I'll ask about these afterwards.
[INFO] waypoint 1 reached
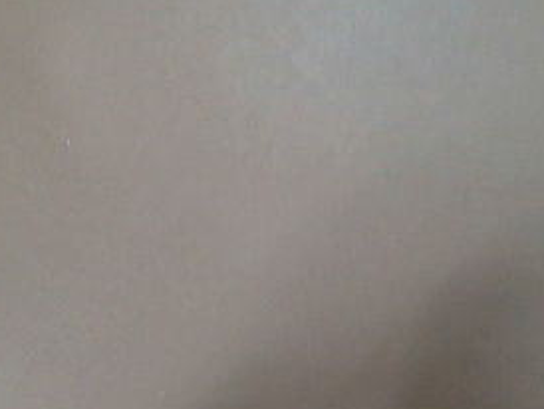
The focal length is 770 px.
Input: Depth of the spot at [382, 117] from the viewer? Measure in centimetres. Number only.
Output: 44.9
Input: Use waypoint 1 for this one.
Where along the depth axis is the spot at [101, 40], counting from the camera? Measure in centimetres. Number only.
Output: 46.0
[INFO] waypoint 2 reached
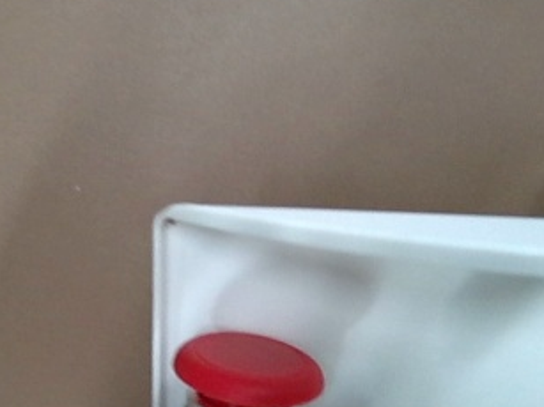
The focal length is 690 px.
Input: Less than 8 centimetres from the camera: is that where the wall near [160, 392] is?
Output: No.
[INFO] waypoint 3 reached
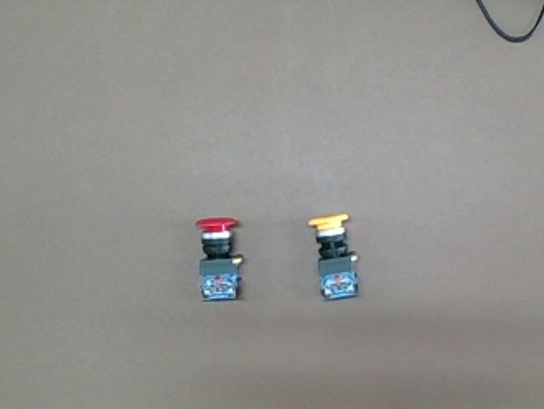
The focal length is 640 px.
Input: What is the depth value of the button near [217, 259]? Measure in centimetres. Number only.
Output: 62.5
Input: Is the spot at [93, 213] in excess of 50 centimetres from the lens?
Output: Yes.
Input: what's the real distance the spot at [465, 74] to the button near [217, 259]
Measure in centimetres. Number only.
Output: 30.4
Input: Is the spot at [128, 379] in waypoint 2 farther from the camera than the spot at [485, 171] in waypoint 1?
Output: No.
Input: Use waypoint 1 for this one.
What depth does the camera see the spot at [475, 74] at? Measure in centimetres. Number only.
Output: 44.3
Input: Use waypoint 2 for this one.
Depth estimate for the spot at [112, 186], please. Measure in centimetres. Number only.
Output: 33.0
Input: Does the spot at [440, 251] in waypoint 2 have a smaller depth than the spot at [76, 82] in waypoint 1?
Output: Yes.
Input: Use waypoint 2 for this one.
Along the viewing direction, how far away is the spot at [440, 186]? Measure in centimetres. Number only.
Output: 33.4
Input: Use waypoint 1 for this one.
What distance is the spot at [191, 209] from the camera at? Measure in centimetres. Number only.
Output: 46.5
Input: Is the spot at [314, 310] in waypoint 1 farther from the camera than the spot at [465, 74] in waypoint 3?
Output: No.
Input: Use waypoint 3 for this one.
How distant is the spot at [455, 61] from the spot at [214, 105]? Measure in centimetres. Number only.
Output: 24.2
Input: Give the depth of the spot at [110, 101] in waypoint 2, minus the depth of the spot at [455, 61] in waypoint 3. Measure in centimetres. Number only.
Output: -30.1
